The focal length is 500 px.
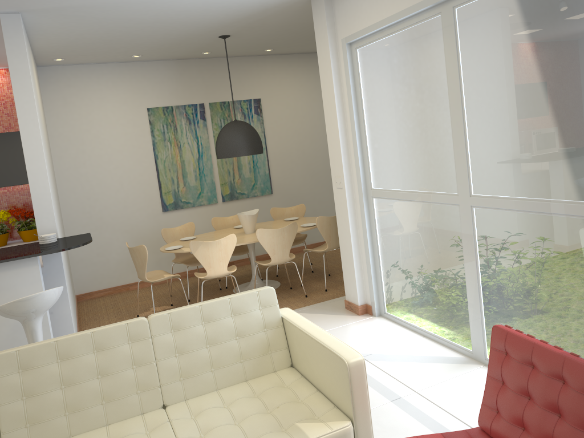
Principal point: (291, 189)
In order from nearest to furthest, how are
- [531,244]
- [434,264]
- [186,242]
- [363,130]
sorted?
[531,244] < [434,264] < [363,130] < [186,242]

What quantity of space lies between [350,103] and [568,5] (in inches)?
89.8

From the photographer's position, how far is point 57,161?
6739 millimetres

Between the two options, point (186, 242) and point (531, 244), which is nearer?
point (531, 244)

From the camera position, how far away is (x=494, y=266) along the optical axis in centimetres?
352

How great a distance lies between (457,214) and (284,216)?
3.77 metres

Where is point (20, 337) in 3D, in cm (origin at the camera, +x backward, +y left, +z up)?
(-386, 208, -114)

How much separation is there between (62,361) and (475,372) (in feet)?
9.01

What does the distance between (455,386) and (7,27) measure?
4.56 m

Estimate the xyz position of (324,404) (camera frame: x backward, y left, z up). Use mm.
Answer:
(-2626, -168, -1118)

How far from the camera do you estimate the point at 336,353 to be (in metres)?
2.51

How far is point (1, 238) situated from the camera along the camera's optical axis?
6079 millimetres

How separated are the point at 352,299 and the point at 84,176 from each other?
4072 millimetres

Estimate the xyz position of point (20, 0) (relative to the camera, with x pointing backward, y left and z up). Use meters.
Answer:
(-4.06, 2.18, 1.51)

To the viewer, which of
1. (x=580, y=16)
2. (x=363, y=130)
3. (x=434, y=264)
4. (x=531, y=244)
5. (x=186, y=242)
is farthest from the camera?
(x=186, y=242)

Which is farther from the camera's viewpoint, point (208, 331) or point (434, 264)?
point (434, 264)

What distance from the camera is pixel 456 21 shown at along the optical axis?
11.5ft

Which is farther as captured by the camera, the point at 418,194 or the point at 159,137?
the point at 159,137

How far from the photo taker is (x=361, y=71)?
4671 millimetres

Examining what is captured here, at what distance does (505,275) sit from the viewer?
136 inches

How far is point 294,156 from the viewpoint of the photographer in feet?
26.7

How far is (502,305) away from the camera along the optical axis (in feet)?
11.5

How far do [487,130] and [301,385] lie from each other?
2.03 meters
